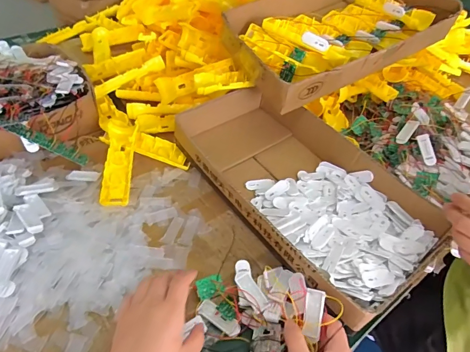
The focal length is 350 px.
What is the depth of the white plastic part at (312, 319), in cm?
39.8
